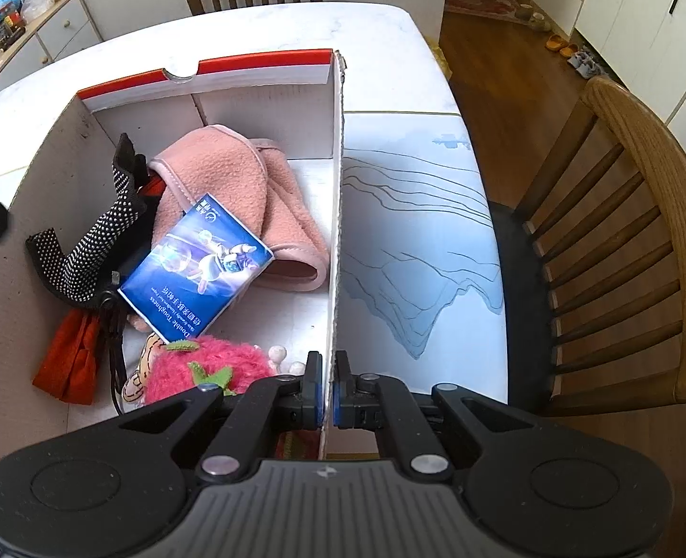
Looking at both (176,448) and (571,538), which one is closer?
(571,538)

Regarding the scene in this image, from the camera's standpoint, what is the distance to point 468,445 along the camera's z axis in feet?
0.225

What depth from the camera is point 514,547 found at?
3.5 cm

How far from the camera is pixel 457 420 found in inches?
2.96

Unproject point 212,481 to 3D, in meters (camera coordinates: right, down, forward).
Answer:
(-0.024, 0.037, 0.053)

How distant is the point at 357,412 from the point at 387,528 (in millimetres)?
45

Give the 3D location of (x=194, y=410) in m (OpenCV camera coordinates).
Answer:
(-0.038, 0.033, 0.078)

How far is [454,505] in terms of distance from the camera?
48 millimetres

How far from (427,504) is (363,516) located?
0.037 feet

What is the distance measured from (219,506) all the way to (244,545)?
0.010m

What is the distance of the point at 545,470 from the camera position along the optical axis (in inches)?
2.04

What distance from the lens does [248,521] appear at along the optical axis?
0.145 feet

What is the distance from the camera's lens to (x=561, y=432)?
0.208 ft

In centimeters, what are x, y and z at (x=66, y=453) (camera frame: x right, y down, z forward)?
(-6.0, 3.7, 5.1)

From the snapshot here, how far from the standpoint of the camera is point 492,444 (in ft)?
0.207

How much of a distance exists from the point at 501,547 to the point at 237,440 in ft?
0.183

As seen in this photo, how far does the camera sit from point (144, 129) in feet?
0.757

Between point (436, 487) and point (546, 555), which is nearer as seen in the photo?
point (546, 555)

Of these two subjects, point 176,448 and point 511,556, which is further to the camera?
point 176,448
